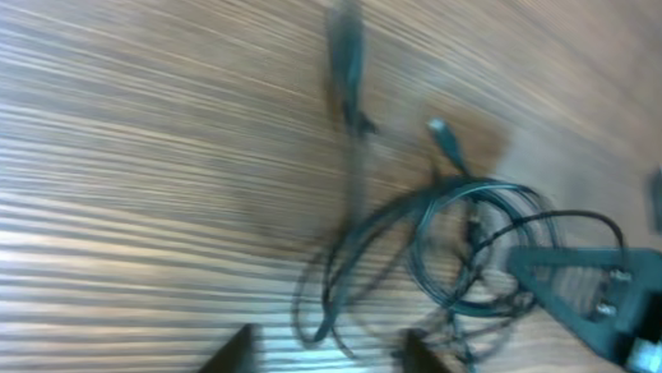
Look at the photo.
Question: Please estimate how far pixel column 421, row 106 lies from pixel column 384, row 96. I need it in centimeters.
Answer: 2.9 cm

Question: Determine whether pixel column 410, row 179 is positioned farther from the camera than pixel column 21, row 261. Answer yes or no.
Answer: yes

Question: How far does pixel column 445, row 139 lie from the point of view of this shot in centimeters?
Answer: 27.2 cm

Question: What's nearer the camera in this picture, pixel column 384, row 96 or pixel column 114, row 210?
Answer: pixel column 114, row 210

